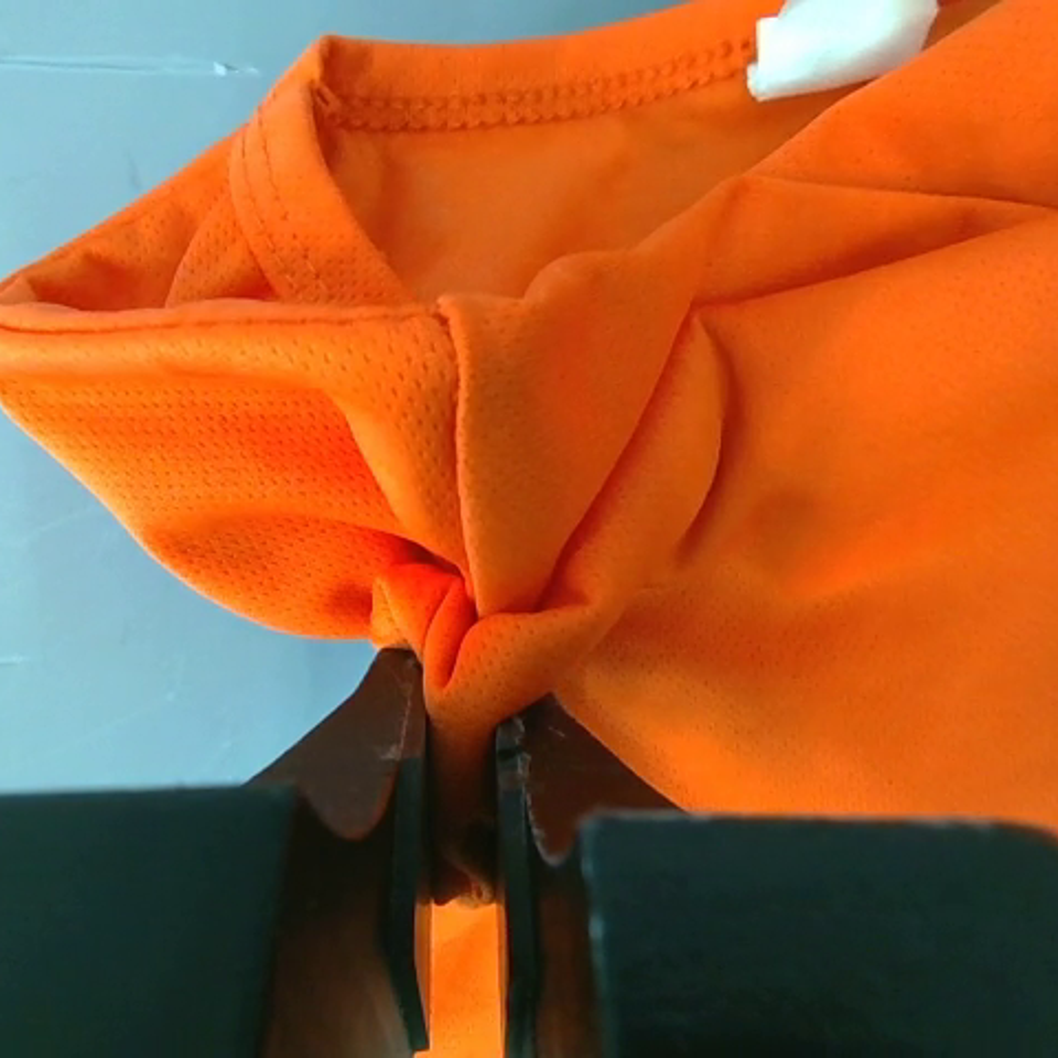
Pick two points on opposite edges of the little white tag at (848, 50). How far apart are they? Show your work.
True size ≈ 2.8 cm
Opposite edges: (757, 50), (920, 50)
Size in pixels = 920 − 757 = 163 px
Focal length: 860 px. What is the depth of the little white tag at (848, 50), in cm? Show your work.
Distance from the camera = focal length × true size / size in pixels = 860 × 2.8 / 163 = 14.8 cm
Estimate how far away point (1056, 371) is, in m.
0.14
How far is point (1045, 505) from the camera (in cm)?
14.9
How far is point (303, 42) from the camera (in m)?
0.20
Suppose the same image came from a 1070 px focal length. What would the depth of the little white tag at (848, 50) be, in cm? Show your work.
Distance from the camera = focal length × true size / size in pixels = 1070 × 2.8 / 163 = 18.4 cm
